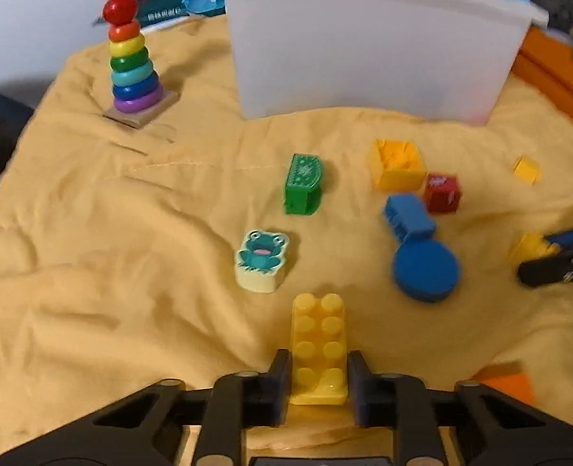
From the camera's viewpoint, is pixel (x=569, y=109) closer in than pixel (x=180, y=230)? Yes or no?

No

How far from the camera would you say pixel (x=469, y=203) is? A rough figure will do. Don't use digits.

Twenty-two centimetres

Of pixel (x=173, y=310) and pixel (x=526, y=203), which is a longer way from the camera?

Pixel (x=526, y=203)

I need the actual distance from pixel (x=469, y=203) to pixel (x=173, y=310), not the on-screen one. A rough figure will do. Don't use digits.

Twenty centimetres

